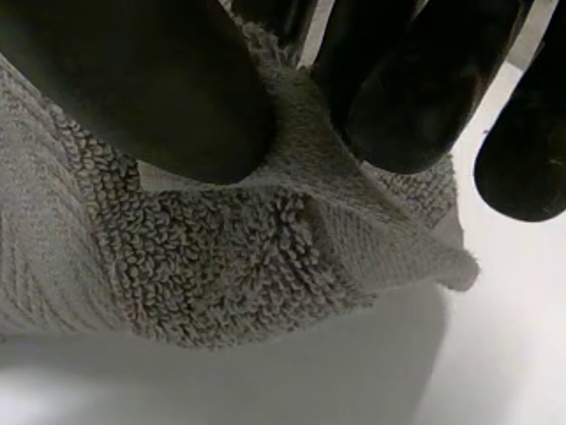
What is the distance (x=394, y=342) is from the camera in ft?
0.722

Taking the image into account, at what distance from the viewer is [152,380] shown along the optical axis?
0.174 meters

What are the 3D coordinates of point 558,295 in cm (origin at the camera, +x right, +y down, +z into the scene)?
(11.5, 3.5, 28.4)

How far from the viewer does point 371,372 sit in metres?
0.206

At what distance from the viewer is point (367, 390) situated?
0.199m

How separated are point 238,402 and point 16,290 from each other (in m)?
0.062

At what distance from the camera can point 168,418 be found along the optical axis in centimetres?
16.7

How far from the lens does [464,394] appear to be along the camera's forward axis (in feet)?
0.696

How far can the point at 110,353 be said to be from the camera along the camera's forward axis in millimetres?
176

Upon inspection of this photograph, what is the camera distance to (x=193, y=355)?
18.5cm

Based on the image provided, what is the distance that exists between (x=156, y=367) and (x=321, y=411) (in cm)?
4.6

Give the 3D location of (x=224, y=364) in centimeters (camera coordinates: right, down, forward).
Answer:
(-1.5, 4.1, 18.7)

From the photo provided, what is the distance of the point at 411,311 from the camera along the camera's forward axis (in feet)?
0.777

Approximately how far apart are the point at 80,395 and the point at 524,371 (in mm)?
148

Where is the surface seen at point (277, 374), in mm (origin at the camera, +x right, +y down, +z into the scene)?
(-1, 45, 192)

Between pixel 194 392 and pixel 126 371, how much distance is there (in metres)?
0.018
